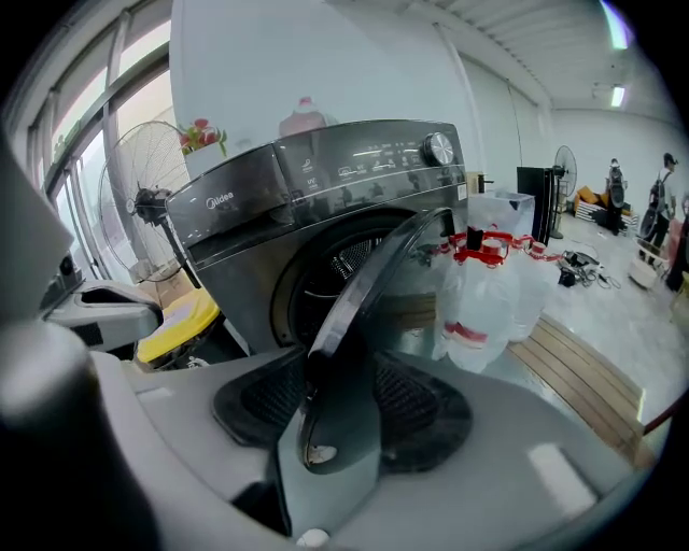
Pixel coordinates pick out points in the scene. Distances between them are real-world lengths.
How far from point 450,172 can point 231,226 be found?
0.417 meters

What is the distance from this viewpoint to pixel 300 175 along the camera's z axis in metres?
0.208

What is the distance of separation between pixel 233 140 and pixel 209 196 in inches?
7.39

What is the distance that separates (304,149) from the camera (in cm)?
19.4

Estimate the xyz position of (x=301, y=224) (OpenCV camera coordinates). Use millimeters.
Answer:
(-60, -73, 236)

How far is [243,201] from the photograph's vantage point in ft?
0.670

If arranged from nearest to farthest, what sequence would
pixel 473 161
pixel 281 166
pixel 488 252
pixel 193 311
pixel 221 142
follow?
pixel 281 166, pixel 221 142, pixel 488 252, pixel 193 311, pixel 473 161

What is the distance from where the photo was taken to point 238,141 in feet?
0.844

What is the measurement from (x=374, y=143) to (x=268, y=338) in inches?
16.84

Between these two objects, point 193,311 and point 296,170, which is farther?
point 193,311

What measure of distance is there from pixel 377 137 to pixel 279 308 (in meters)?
0.346

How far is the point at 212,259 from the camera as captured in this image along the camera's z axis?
0.228 m

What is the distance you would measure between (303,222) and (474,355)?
712 millimetres

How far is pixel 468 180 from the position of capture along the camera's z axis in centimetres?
107.5

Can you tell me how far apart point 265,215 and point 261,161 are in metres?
0.078

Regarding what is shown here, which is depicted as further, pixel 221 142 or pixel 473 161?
pixel 473 161

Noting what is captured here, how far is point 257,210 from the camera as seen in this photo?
8.40 inches

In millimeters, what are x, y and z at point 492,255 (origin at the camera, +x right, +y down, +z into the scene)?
(412, -47, 350)

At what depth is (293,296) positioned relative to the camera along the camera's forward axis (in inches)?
11.57

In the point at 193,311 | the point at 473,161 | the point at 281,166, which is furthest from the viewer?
the point at 473,161

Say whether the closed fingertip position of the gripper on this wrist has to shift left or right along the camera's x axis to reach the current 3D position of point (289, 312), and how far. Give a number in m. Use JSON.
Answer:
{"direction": "left", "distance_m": 0.098}

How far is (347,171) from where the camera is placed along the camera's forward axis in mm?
219

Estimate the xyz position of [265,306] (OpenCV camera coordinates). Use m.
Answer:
(-0.145, 0.064, 0.290)

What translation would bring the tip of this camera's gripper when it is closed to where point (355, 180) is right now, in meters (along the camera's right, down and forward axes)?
(0.028, -0.193, 0.120)

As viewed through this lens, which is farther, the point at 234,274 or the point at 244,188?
the point at 234,274

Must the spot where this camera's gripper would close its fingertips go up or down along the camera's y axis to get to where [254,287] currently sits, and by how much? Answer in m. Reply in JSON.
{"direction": "up", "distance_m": 0.026}

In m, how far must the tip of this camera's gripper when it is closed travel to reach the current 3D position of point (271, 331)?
0.275
